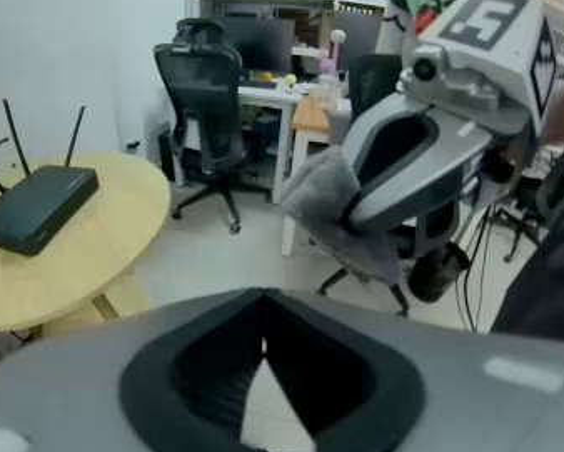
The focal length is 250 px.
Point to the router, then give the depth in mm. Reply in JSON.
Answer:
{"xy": [37, 209], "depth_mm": 332}

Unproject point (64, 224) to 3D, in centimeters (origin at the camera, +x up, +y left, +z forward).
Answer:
(-1.4, 39.6, 37.1)

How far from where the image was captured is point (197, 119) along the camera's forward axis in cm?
105.4

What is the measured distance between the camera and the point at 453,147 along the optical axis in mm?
122

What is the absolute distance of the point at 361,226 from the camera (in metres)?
0.13

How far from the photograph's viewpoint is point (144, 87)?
3.997ft

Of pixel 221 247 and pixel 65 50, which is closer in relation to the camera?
pixel 65 50

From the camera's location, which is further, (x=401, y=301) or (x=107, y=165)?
(x=401, y=301)

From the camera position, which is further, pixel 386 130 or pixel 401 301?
pixel 401 301

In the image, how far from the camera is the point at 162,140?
5.158 feet

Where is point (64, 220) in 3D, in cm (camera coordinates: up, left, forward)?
(-0.7, 39.5, 36.9)

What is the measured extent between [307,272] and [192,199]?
2.588 feet

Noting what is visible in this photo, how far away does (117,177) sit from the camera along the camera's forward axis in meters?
0.52

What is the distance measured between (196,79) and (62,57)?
1.799 ft

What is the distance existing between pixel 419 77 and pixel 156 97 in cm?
169.8

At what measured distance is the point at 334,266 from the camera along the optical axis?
1359 millimetres

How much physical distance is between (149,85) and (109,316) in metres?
1.38

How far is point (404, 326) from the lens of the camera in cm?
8.1
